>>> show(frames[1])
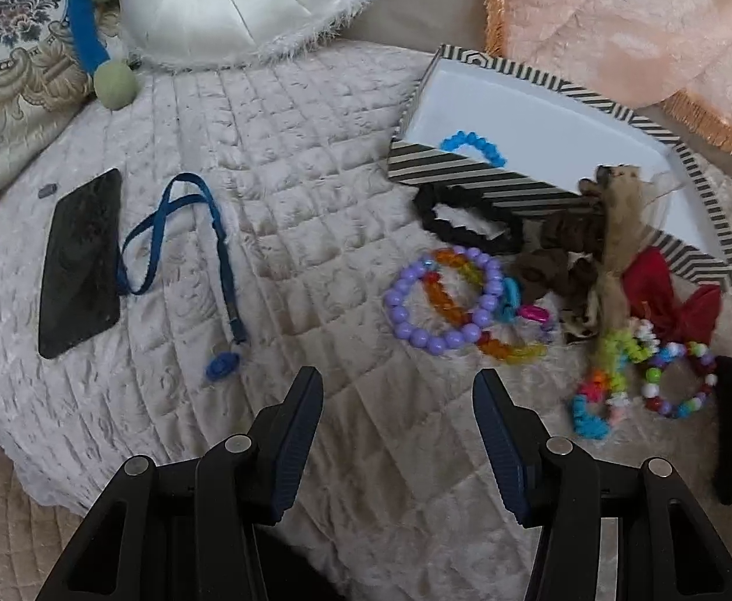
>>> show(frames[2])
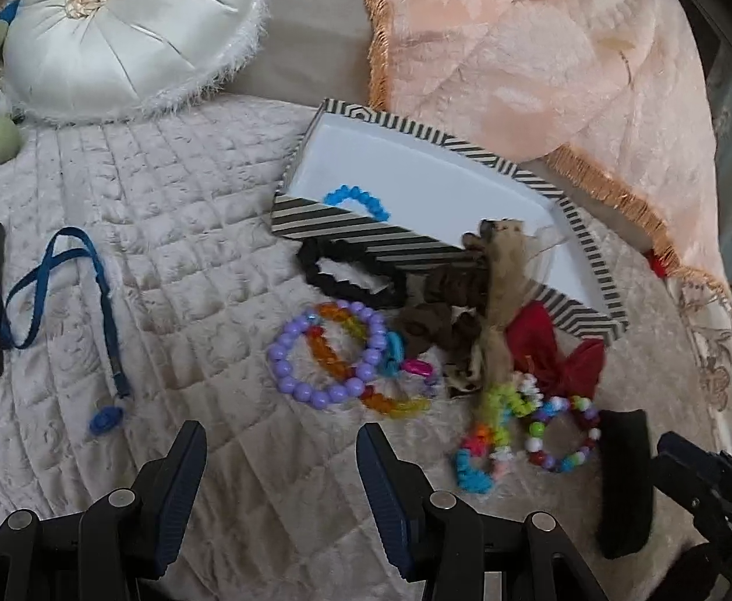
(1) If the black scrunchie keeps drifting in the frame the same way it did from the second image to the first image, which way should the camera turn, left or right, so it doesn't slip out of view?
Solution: Right
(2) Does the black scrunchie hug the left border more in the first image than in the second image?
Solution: No
